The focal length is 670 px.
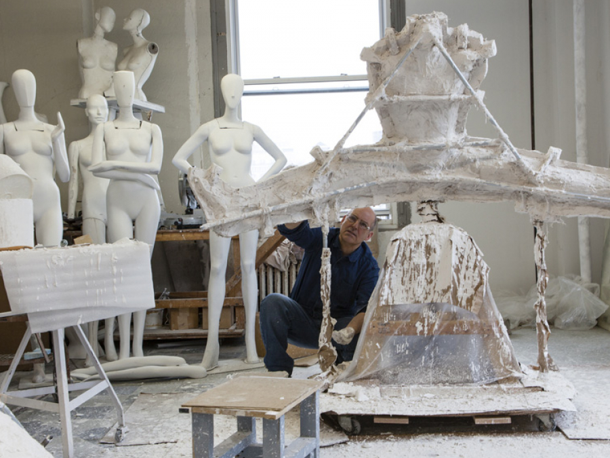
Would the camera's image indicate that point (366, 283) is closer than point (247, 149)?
Yes

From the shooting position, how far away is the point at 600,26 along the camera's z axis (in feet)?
20.6

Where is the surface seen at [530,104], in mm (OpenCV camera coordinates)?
(2221, -1229, 6583)

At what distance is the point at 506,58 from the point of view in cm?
661

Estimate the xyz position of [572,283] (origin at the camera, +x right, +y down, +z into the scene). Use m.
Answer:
(2.42, 0.50, 6.03)

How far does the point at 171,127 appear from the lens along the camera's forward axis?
7.00 metres

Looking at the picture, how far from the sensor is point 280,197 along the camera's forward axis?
3461 millimetres

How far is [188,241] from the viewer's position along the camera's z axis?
6897mm

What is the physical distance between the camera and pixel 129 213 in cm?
500

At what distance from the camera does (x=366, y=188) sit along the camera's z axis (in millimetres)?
3495

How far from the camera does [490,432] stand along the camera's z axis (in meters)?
3.25

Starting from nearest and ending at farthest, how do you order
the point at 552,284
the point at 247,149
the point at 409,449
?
1. the point at 409,449
2. the point at 247,149
3. the point at 552,284

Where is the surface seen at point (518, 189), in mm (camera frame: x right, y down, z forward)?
(1074, -198, 3367)

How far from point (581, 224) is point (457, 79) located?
11.0 feet

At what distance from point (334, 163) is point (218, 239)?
5.49ft

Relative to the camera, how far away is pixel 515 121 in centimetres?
660

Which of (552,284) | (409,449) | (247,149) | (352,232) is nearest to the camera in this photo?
(409,449)

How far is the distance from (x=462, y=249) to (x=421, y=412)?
0.92m

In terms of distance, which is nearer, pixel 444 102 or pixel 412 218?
pixel 444 102

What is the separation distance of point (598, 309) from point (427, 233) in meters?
3.02

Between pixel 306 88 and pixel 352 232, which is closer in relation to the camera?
pixel 352 232

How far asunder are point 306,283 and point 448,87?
1506 mm

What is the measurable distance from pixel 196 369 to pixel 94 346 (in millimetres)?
1038
